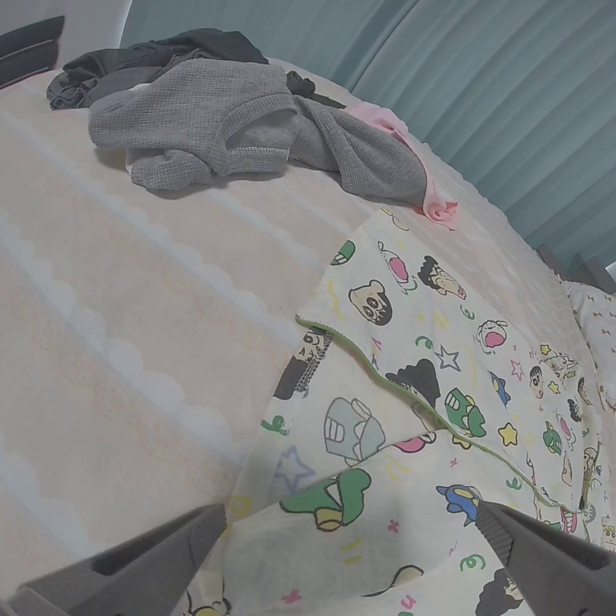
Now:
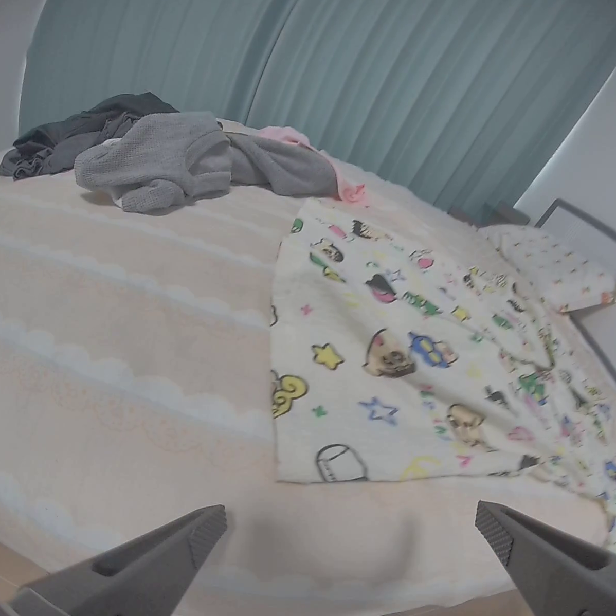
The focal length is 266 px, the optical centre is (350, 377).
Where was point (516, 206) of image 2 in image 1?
[608, 269]
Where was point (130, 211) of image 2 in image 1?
[138, 184]
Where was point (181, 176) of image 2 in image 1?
[209, 149]
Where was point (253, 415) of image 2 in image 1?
hidden
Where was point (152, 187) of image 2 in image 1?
[165, 161]
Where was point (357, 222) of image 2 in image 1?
[430, 259]
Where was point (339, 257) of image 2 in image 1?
[382, 317]
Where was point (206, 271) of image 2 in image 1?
[180, 317]
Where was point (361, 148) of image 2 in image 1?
[468, 153]
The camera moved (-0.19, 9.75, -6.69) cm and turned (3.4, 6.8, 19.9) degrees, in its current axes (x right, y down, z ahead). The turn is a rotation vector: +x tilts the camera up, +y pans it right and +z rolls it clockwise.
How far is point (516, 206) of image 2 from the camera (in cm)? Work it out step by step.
In image 1: (608, 269)
Lens distortion: too large to triangulate
Depth ≈ 138.0 cm
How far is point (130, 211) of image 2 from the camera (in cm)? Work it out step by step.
In image 1: (138, 184)
Lens distortion: too large to triangulate
Depth ≈ 20.2 cm
